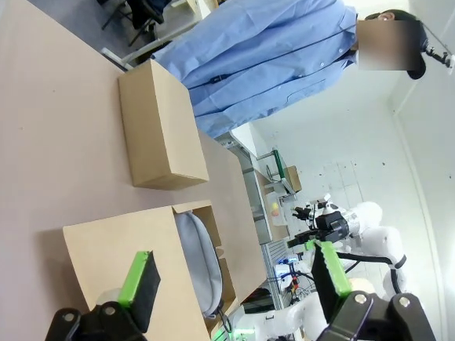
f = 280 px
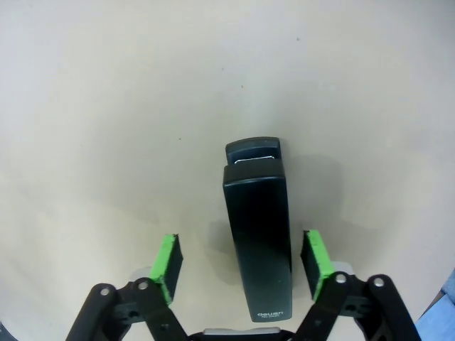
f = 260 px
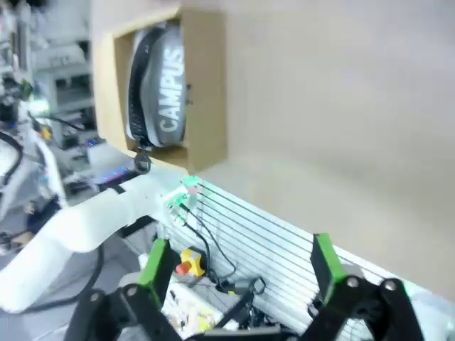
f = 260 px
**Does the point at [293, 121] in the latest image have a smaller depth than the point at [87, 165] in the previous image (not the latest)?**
no

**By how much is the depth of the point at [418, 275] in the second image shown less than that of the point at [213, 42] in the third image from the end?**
52.2 cm

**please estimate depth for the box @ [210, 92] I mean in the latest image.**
approx. 36.0 cm

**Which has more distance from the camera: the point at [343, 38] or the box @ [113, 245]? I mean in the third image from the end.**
the point at [343, 38]

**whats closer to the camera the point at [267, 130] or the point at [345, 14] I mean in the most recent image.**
the point at [345, 14]

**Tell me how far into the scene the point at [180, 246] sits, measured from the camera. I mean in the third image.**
approx. 90.8 cm

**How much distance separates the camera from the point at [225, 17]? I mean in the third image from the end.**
approx. 66.7 cm

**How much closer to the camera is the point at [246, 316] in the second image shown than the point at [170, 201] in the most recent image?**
52.2 cm

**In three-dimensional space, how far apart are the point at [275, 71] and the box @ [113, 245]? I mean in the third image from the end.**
approx. 67.0 cm

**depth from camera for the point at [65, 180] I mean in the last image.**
approx. 199.1 cm

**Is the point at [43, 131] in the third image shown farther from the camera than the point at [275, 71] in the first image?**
yes

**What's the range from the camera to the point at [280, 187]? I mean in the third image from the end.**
approx. 230.8 cm

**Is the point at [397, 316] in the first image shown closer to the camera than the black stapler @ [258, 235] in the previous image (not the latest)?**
yes

